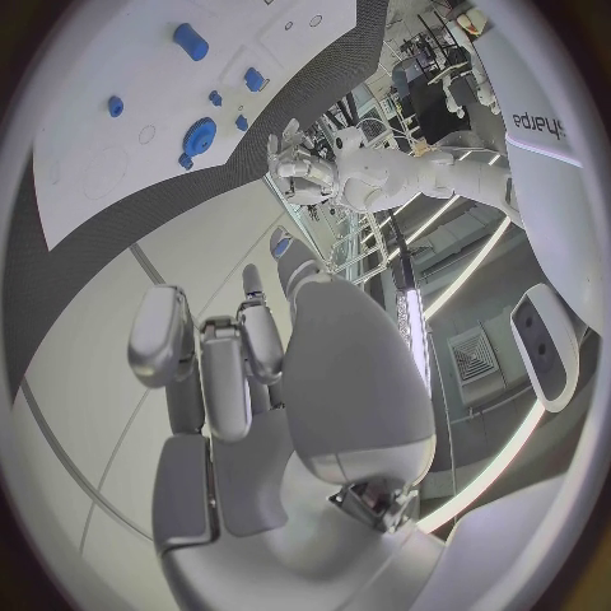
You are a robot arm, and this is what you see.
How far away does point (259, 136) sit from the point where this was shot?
~37.7 cm.
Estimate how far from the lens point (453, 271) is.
~239.2 cm.
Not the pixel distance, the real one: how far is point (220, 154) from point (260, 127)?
~11.8 cm.
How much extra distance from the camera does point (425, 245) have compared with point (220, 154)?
~291.6 cm.
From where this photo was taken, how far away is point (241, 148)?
~36.1 cm.
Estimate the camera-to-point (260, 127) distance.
~33.8 cm.
